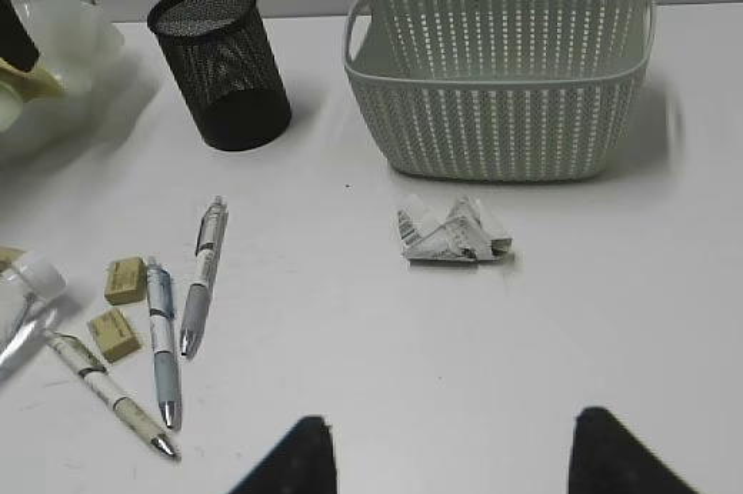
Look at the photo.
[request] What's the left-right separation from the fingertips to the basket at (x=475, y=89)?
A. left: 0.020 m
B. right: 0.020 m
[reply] B.
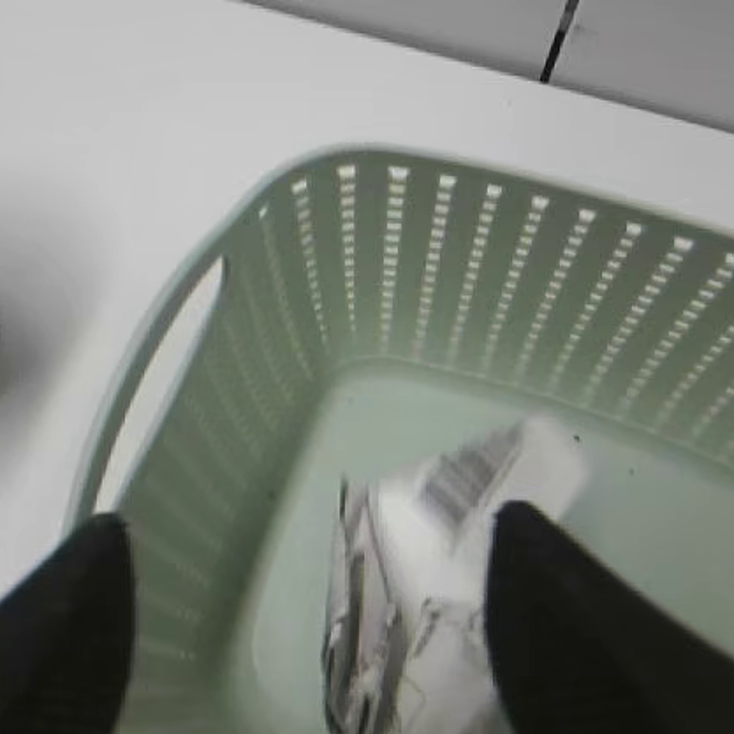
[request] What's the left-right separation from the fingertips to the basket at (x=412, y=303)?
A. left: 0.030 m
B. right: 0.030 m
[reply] B.
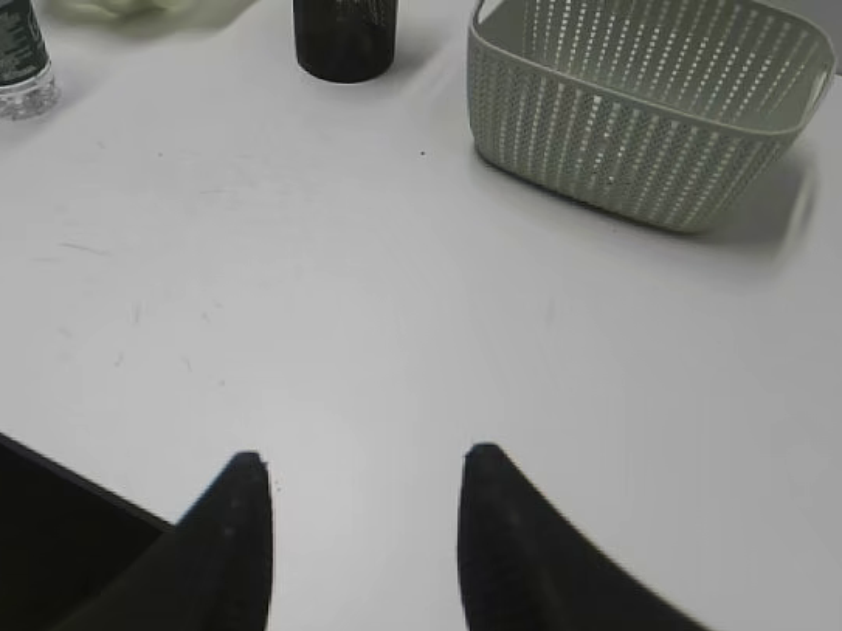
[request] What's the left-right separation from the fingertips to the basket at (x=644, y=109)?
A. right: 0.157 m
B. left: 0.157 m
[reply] A.
